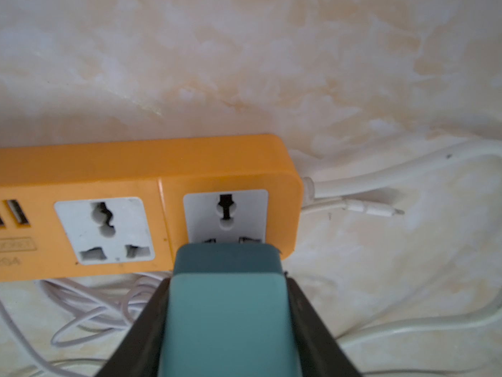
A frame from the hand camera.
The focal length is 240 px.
How far ahead, along the approach direction, is the orange power strip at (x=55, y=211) from the gripper fingers? A rough figure will do.
Answer: 0.01m
can u tell if the orange power strip is left or right of gripper
Answer: Left
How far vertically does the orange power strip sit from the gripper's forward line, in the gripper's own frame? A rough figure will do.
Answer: Up by 0.03m
